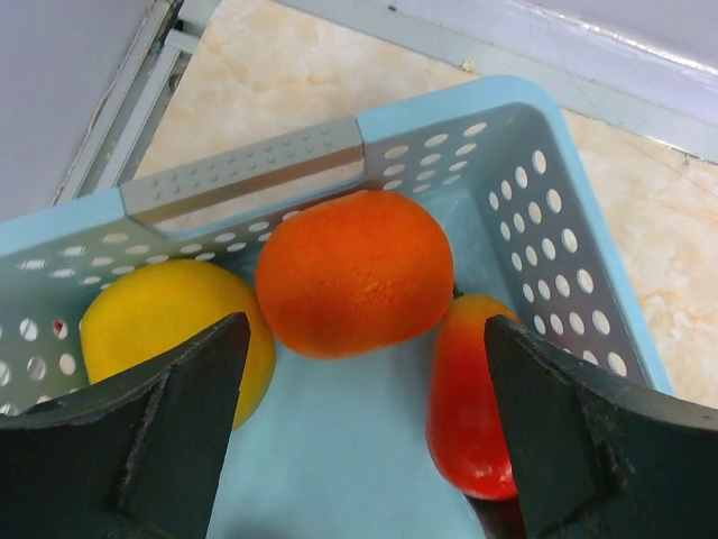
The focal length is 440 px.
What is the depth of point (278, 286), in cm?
15.4
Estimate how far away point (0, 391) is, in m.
0.15
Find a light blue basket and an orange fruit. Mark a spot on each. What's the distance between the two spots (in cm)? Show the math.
Light blue basket: pixel (330, 463), depth: about 20.4 cm
Orange fruit: pixel (355, 280), depth: about 14.7 cm
Offset in the image plane: about 8.8 cm
Depth offset = 20.4 - 14.7 = 5.7 cm
Total distance = sqrt(offset in the image plane^2 + depth offset^2) = sqrt(8.8^2 + 5.7^2) = 10.5 cm
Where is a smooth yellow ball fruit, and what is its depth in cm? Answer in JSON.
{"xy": [165, 302], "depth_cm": 16.1}
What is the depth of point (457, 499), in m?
0.20
